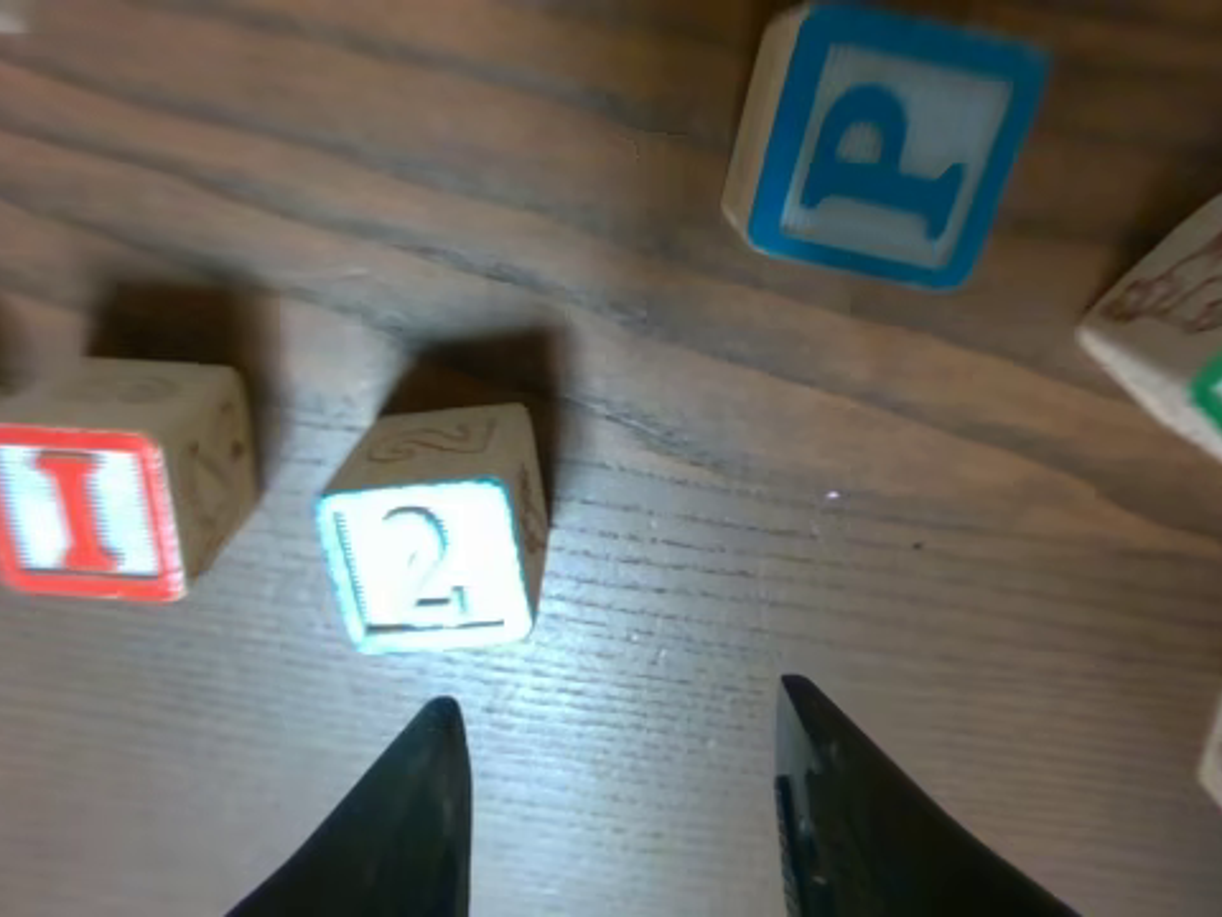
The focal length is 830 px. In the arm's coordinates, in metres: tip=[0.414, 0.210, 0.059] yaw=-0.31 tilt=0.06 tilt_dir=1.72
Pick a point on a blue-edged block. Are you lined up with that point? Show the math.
Blue-edged block: pixel (892, 98)
Where the gripper would land: (609, 514)
Gap right in the picture ~ 0.034 m
Gap up in the picture ~ 0.072 m
Picture right, in the arm's axes = (cos(yaw), sin(yaw)) = (cos(-0.31), sin(-0.31)) = (0.952, -0.305)
Picture up, in the arm's axes = (-sin(yaw), cos(yaw)) = (0.305, 0.952)
Move = gap right * picture right + gap up * picture up = 0.034 * (0.952, -0.305) + 0.072 * (0.305, 0.952) = (0.054, 0.058) m
New position = tip + move = (0.414, 0.210) + (0.054, 0.058) = (0.468, 0.268) m
Distance to move = sqrt(0.054**2 + 0.058**2) = 0.079 m
Lined up (within 0.02 m)? 0.079 >= 0.02, so no
